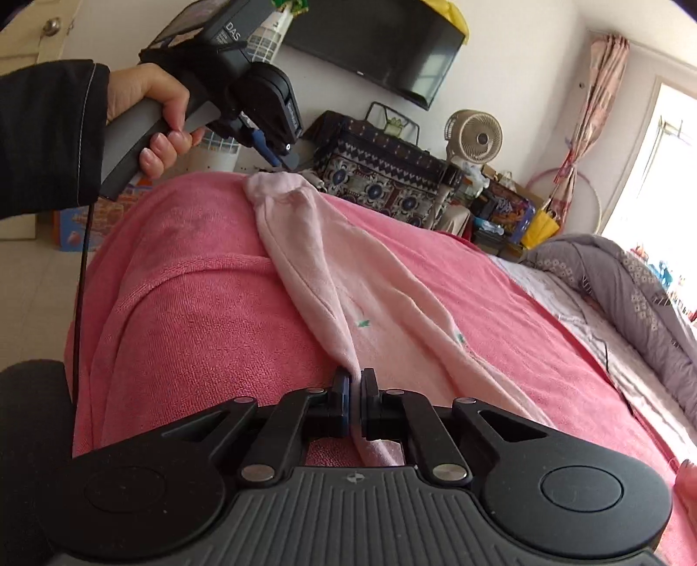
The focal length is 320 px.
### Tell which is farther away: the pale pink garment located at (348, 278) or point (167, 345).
The pale pink garment located at (348, 278)

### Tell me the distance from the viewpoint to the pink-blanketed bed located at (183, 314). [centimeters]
~15 cm

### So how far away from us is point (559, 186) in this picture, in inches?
~82 in

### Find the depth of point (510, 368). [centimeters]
~26 cm

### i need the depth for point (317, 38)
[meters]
~0.99 m

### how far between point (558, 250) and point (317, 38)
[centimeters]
~121 cm

